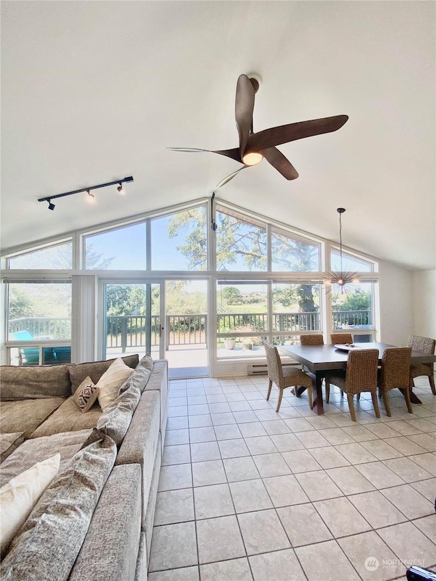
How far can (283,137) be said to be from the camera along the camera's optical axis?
173 cm

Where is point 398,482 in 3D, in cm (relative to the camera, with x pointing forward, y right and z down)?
(197, 143, 152)

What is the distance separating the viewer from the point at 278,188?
3758mm

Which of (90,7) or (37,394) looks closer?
(90,7)

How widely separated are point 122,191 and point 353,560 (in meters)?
3.90

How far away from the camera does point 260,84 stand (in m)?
2.14

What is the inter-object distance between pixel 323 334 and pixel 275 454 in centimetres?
324

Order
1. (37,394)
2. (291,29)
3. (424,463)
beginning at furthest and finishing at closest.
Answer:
(37,394) > (424,463) > (291,29)

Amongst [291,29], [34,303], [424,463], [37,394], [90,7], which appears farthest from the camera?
[34,303]

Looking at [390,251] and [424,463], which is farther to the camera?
[390,251]

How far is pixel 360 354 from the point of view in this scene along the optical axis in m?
2.91

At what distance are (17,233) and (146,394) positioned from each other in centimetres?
344

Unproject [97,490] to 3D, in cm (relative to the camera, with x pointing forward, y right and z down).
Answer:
(98, -48, 79)

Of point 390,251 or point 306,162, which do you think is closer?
point 306,162

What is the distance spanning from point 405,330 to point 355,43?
5.35 metres

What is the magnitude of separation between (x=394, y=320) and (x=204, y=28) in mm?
5751

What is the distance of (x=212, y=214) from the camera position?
16.0ft

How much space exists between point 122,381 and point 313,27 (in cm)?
317

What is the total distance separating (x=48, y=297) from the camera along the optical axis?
4.39m

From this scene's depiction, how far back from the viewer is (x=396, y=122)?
212 cm

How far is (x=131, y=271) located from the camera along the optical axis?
4547mm

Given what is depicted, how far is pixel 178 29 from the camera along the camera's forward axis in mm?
1556

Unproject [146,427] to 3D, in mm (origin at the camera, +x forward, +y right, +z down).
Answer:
(1546, -447, 851)
